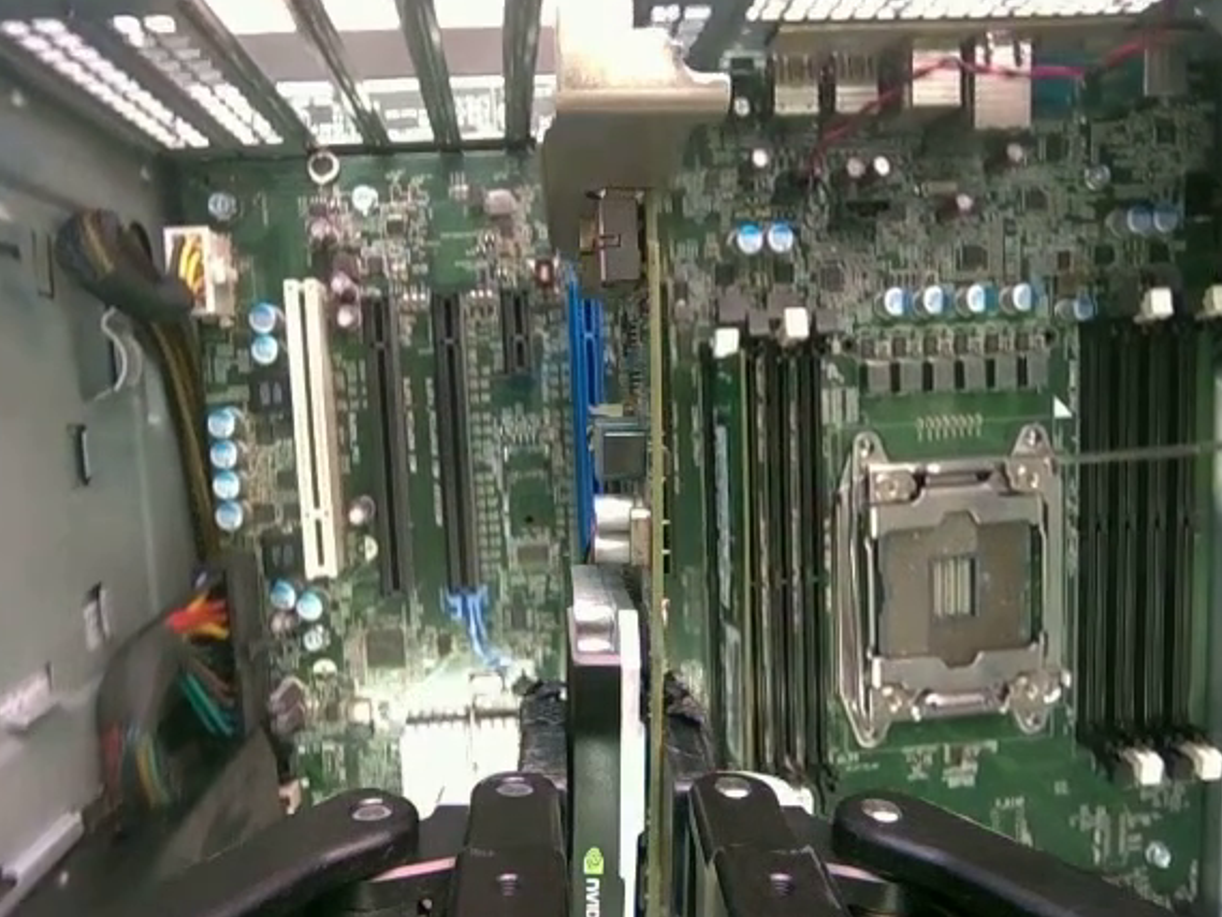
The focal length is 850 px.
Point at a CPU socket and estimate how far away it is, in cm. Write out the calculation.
Pixel: (948, 555)
Edge pixels: (945, 459), (955, 717)
Apparent size = sqrt((955 - 945)^2 + (717 - 459)^2) = 258 px
Physical size ≈ 8.5 cm
Depth = focal length * physical size / apparent size = 850 * 8.5 / 258 = 28.0 cm
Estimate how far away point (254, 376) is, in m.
0.251
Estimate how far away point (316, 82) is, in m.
0.197
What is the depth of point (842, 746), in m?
0.277
